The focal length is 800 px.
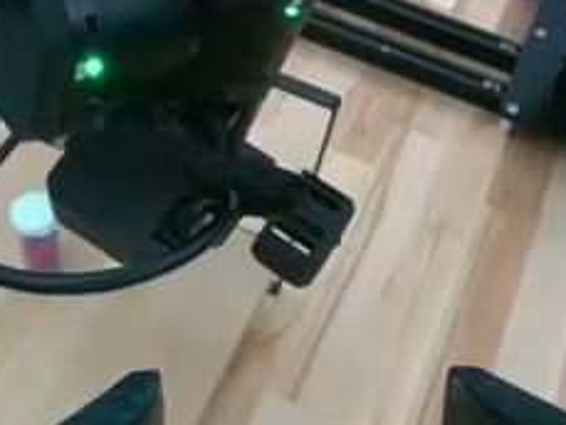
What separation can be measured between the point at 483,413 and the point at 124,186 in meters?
0.247

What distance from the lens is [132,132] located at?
1.056 ft

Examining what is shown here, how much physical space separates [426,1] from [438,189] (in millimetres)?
226

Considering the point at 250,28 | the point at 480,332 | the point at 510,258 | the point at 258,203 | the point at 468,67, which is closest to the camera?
the point at 250,28

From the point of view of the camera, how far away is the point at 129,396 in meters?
0.094

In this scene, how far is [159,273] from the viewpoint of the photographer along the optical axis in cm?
30.5

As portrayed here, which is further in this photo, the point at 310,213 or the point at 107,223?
the point at 310,213

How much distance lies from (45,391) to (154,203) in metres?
0.175

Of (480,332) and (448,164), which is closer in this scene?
(480,332)

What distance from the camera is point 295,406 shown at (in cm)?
50.3

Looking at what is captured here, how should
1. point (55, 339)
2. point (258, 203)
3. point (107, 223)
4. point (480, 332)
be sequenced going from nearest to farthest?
point (107, 223) < point (258, 203) < point (55, 339) < point (480, 332)

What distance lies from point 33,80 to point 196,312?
0.251m

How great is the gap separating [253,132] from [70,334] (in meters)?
0.246

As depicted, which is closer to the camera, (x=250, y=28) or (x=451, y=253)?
(x=250, y=28)

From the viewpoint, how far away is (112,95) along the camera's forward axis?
0.280m

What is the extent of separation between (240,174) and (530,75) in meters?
0.421

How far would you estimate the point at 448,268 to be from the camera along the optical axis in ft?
1.932

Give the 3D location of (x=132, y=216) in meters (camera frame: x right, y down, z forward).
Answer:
(-0.061, 0.002, 0.318)

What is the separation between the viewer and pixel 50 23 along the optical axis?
0.243m

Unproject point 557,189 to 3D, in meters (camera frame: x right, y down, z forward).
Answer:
(0.216, -0.018, 0.654)

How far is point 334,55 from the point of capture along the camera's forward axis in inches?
27.88

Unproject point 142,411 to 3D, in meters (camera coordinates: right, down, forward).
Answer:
(-0.016, 0.022, 0.088)

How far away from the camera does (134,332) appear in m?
0.467
